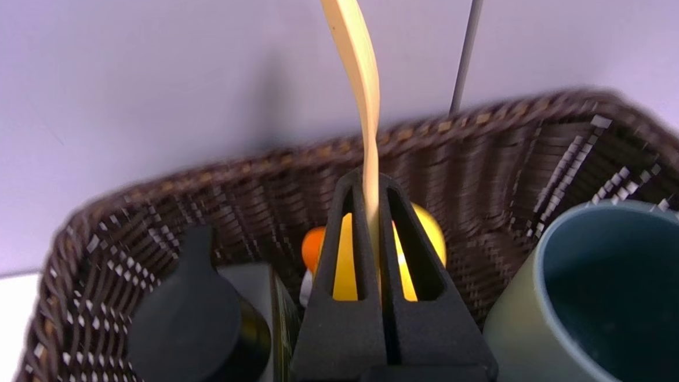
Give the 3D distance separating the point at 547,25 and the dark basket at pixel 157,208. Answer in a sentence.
The direct distance between the point at 547,25 and the dark basket at pixel 157,208 works out to 7.9 inches.
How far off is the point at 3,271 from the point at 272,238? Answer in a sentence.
The segment joining the point at 272,238 and the point at 3,271 has a length of 8.4 inches.
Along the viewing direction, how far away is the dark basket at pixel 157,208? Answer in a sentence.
The depth of the dark basket at pixel 157,208 is 7.5 inches.
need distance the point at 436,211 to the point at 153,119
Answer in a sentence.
The straight-line distance between the point at 436,211 and the point at 153,119 is 6.5 inches.
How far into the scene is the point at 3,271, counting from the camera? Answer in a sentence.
From the lens, the point at 3,271 is about 10.6 inches away.
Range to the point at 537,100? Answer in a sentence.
Relative to the camera, the point at 537,100 sits at a depth of 7.5 inches.
